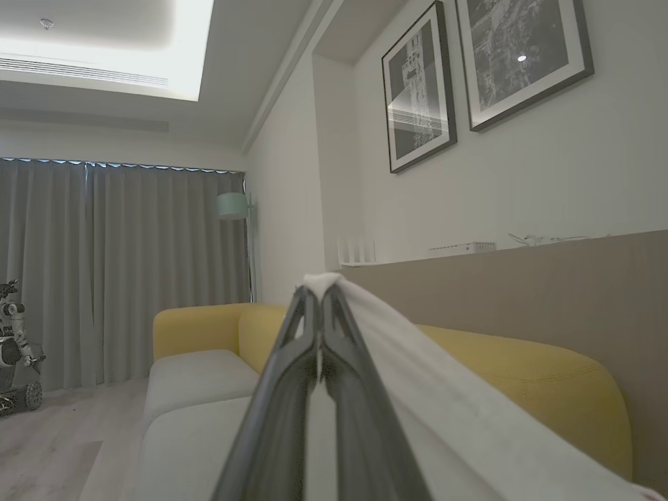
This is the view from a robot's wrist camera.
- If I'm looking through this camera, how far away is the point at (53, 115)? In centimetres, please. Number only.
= 281.9
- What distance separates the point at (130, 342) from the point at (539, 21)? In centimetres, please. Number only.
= 359.0
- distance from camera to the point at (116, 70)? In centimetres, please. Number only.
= 254.5
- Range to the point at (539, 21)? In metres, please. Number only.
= 1.060
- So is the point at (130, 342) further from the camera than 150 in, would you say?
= no
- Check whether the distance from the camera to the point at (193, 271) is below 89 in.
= no
